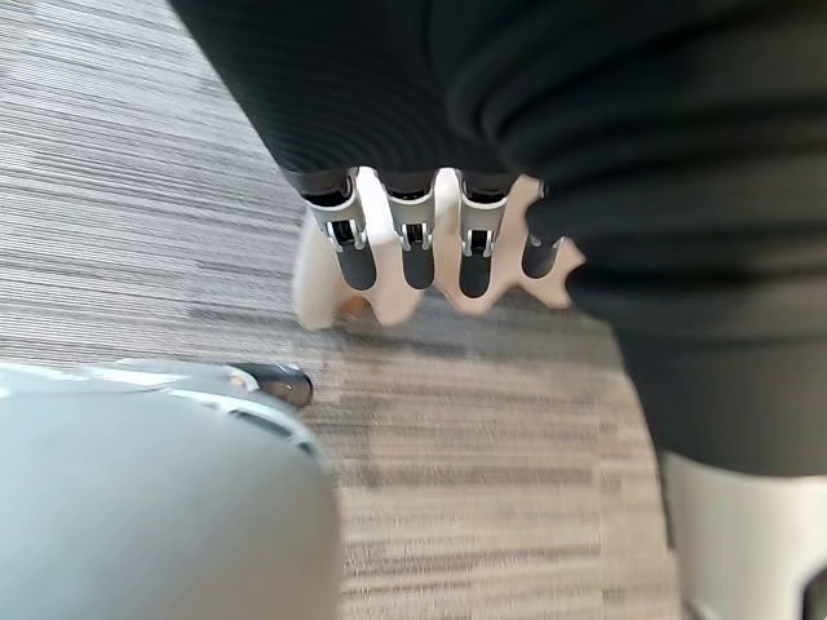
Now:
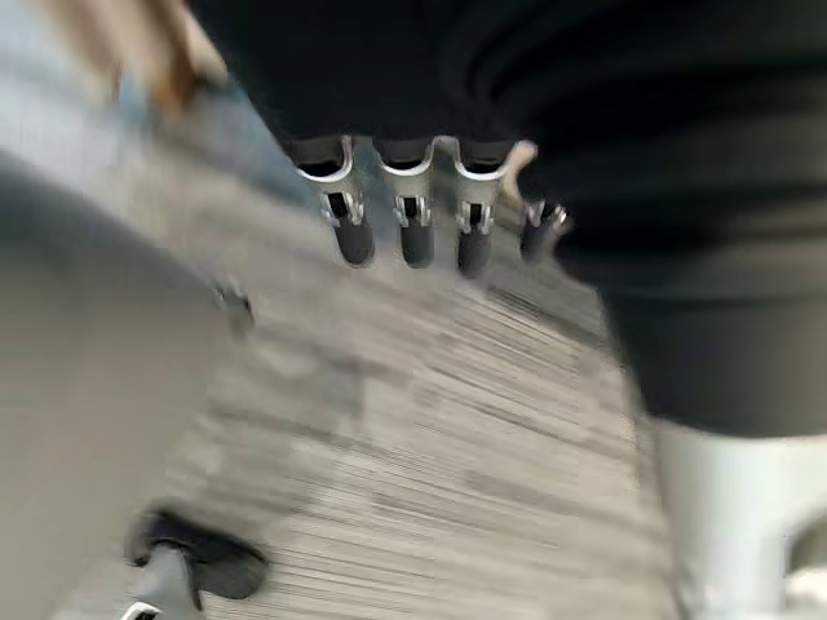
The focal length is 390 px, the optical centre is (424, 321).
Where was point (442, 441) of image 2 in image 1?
[643, 488]
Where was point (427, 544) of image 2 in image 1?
[657, 583]
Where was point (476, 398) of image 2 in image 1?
hidden
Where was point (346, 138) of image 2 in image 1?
on the gripper
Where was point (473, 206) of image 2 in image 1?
on the gripper
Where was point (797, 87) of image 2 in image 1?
on the gripper
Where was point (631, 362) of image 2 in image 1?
on the gripper
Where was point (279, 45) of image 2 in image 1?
on the gripper
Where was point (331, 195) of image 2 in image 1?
on the gripper
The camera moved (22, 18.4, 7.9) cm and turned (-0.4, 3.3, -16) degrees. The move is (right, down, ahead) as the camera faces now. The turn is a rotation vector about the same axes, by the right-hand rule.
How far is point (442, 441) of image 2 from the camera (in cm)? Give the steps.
In image 1: (643, 488)
Lens distortion: small
With the camera's turn undone = (643, 488) rotated by (0.4, -3.3, 16) degrees = (562, 530)
Shift in x = 562 - 442 = 120 px
Pixels from centre = 562 - 424 = 138 px
Depth = (focal length · move right - pixels from centre · move ahead) / shift = (390 · 22 - 138 · 7.9) / 120 = (8580 - 1090.2) / 120 = 7489.8 / 120 = 62.4 cm
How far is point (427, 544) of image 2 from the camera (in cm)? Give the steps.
In image 1: (657, 583)
Lens distortion: small
With the camera's turn undone = (657, 583) rotated by (0.4, -3.3, 16) degrees = (550, 622)
Shift in x = 550 - 427 = 123 px
Pixels from centre = 550 - 424 = 126 px
Depth = (focal length · move right - pixels from centre · move ahead) / shift = (390 · 22 - 126 · 7.9) / 123 = (8580 - 995.4) / 123 = 7584.6 / 123 = 61.7 cm
